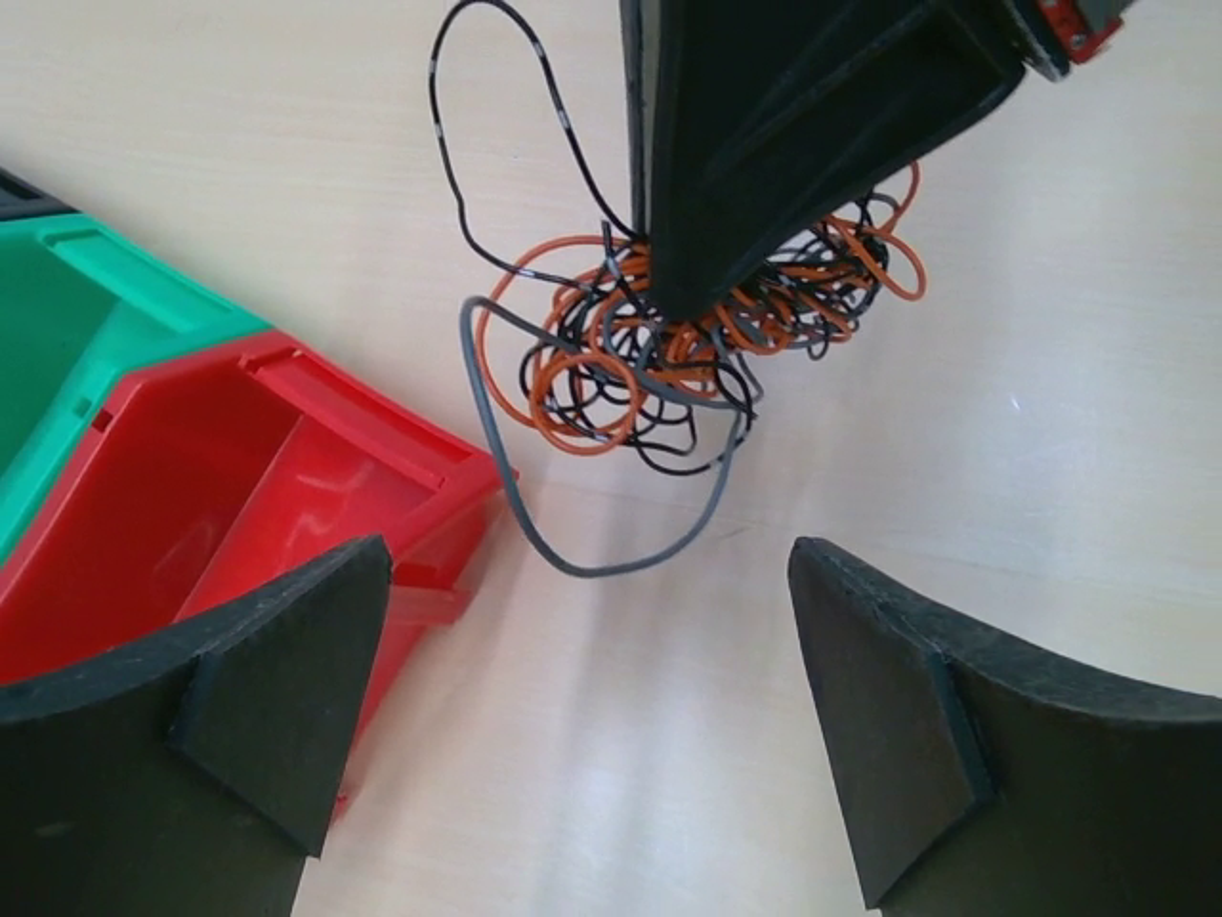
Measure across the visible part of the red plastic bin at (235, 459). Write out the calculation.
Physical size: about 13.9 cm
Edge pixels: (50, 496), (474, 552)
Size in pixels = sqrt((474 - 50)^2 + (552 - 496)^2) = 428 px
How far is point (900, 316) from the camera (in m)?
0.275
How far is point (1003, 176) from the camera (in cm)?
27.8
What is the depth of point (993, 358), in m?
0.266
